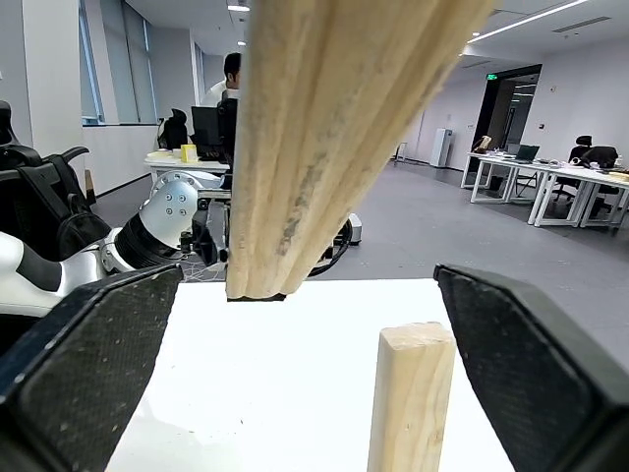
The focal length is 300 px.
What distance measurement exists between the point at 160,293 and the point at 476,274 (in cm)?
9.1

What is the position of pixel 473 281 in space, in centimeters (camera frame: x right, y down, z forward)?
(4.5, 0.7, 8.3)

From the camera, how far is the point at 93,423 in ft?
0.204

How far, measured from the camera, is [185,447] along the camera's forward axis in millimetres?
330

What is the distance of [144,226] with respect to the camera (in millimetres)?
330

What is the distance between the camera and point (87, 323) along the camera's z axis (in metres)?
0.060

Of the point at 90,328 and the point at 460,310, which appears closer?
the point at 90,328

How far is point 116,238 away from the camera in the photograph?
346 millimetres

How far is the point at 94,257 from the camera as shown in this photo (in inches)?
13.61

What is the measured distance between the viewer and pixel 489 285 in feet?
0.239

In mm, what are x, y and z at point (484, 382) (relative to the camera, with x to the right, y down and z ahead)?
(43, 31, 74)

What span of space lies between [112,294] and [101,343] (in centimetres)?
1.1

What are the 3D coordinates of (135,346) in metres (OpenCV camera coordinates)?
(-0.044, 0.023, 0.075)

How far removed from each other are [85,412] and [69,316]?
0.020 m

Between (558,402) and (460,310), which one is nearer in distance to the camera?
(558,402)

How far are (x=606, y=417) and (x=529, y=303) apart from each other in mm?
23

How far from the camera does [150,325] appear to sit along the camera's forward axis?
8.1cm

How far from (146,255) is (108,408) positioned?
313 millimetres

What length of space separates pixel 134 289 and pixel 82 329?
16 millimetres

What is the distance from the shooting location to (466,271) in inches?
3.50
